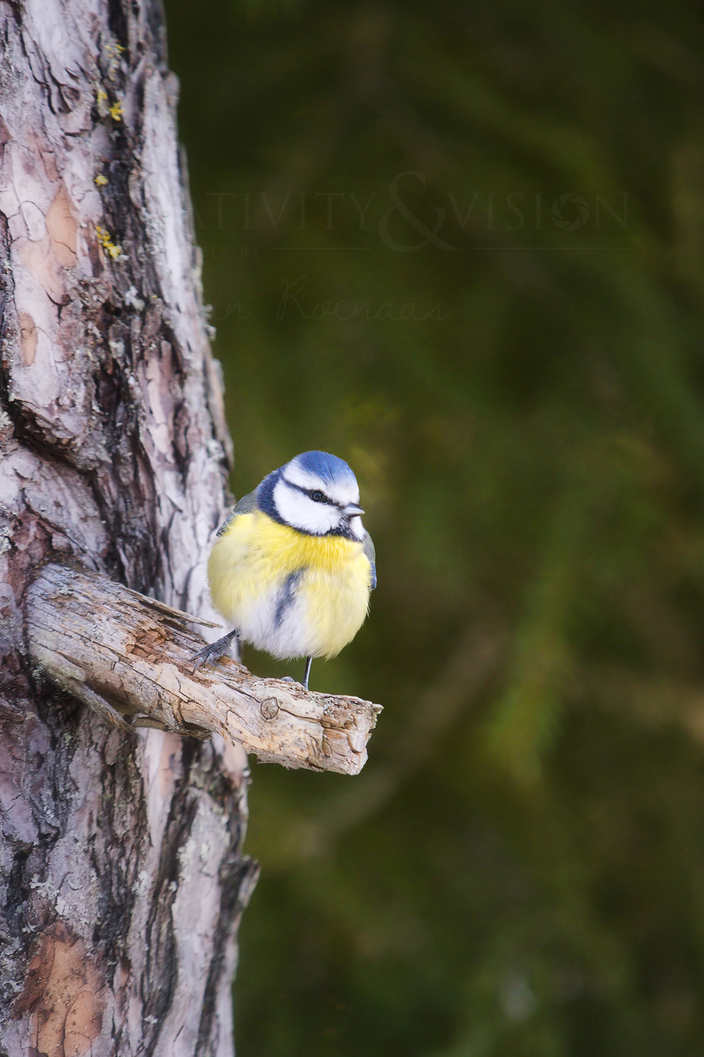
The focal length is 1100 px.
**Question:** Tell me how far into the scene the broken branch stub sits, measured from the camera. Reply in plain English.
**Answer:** From the lens, the broken branch stub is about 35.3 cm away.

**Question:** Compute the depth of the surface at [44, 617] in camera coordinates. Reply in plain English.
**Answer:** The surface at [44, 617] appears at a camera distance of 36.8 cm.

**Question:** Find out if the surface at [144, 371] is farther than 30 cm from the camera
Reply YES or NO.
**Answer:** YES

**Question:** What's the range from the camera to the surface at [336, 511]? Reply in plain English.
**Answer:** The surface at [336, 511] has a depth from the camera of 44.3 cm.

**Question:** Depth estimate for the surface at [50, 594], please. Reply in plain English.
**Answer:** The z-distance from the camera to the surface at [50, 594] is 37.2 cm.

